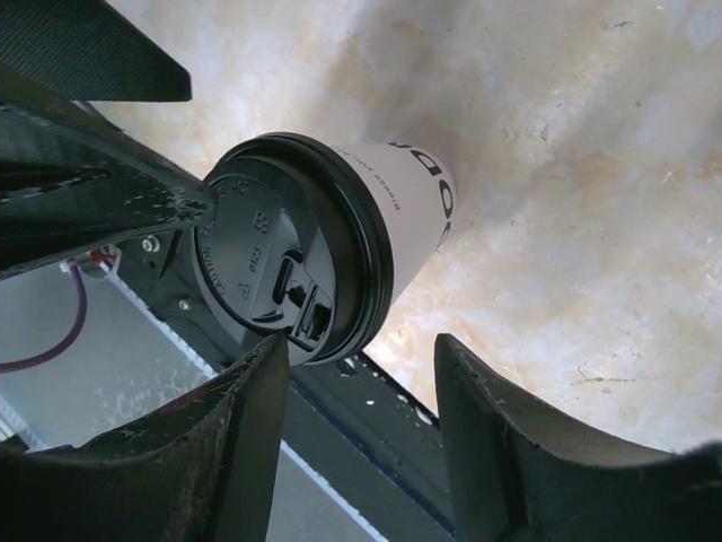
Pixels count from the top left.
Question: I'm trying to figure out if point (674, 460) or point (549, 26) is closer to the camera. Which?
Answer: point (674, 460)

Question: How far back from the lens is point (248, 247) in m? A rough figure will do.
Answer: 0.18

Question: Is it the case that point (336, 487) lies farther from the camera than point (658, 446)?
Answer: yes

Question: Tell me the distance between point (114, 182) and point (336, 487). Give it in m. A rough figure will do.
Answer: 0.31

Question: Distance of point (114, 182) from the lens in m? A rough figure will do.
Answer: 0.14

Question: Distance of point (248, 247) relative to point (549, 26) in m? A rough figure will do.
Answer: 0.16

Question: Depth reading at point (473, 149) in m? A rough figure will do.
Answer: 0.25

